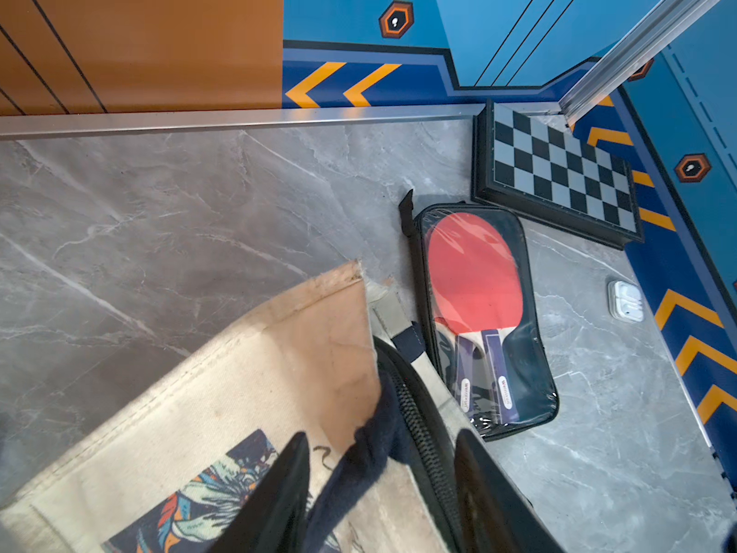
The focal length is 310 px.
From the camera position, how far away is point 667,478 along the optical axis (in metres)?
0.440

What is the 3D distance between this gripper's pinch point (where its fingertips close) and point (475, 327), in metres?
0.325

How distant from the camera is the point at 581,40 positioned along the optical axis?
0.493 metres

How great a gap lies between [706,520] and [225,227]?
781 mm

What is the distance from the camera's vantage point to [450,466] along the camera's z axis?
155 mm

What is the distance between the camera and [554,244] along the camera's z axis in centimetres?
49.3

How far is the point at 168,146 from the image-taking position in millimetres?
369

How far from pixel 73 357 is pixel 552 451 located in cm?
54.3

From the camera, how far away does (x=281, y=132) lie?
414mm

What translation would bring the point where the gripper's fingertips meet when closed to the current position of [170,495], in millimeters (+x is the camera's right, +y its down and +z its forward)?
(-137, 88, 121)

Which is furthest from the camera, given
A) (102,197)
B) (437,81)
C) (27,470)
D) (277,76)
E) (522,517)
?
(437,81)

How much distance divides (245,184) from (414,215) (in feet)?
0.725

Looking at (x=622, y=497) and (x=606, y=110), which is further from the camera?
(x=606, y=110)

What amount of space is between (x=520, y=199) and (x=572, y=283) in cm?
15.8

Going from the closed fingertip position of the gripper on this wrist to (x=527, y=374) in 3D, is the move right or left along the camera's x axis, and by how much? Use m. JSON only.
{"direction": "right", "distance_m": 0.203}

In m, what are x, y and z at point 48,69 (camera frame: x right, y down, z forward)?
(-0.317, -0.192, 0.322)

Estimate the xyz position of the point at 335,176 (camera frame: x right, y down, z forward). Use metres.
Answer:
(-0.043, -0.127, 0.418)

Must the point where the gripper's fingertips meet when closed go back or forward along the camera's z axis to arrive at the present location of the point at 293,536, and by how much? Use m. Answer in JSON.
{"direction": "back", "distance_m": 0.029}

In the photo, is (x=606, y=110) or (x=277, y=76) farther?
(x=606, y=110)

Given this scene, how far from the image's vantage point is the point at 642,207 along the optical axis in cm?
56.5

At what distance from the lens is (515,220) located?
0.449 metres

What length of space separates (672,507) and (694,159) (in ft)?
1.677

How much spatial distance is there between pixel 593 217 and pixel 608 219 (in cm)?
3.5

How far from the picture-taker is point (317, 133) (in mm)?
428

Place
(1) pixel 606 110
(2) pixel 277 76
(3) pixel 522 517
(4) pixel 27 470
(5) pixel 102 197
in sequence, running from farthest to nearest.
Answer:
(1) pixel 606 110, (2) pixel 277 76, (5) pixel 102 197, (4) pixel 27 470, (3) pixel 522 517

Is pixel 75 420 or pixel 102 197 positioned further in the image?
pixel 102 197

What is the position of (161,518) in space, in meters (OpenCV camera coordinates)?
(-0.140, 0.154, 0.221)
